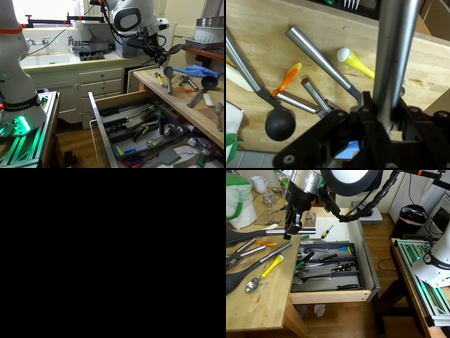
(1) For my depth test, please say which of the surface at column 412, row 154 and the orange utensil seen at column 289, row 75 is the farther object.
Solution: orange utensil seen at column 289, row 75
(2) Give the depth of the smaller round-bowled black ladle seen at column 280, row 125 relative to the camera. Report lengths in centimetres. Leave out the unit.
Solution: 48.6
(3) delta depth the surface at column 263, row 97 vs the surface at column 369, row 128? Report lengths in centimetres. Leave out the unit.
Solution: 29.6
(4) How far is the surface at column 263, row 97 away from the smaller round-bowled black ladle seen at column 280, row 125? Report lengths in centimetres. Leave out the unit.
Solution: 12.6
